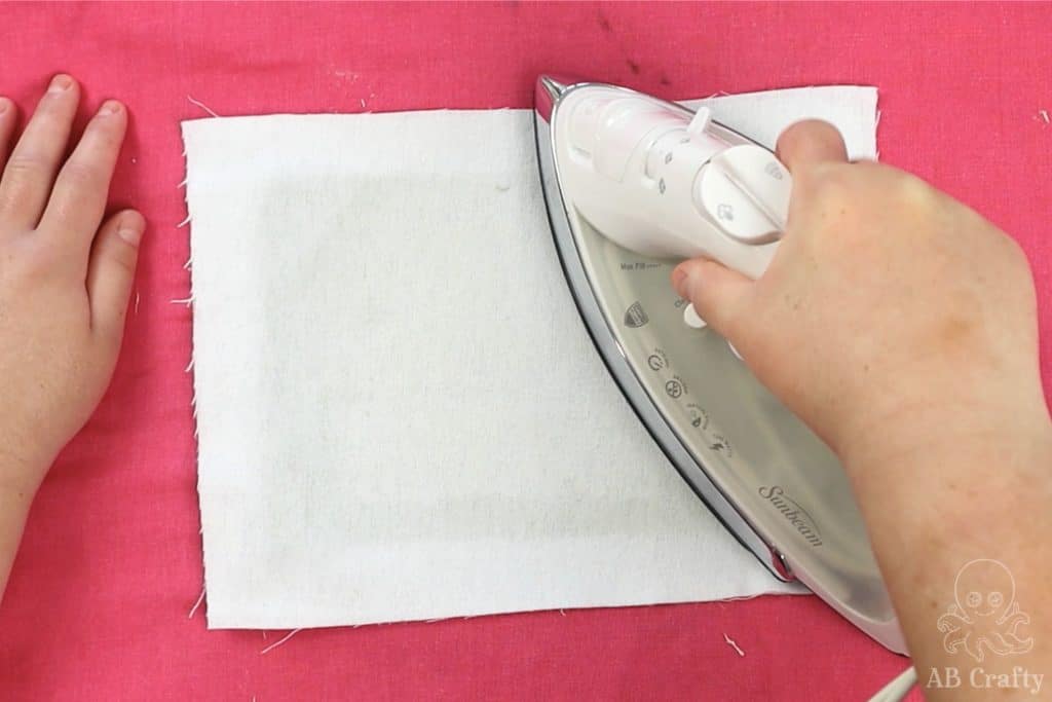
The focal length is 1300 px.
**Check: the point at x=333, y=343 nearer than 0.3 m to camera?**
No

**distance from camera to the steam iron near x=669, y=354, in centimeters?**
Estimated at 50.2 cm.

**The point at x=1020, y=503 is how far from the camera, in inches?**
Close to 14.6 in.

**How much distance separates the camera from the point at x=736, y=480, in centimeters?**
50.2 cm or so.

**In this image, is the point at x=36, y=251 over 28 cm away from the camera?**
Yes

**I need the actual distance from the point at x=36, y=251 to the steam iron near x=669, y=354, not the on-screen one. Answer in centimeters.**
Around 25.2 cm.

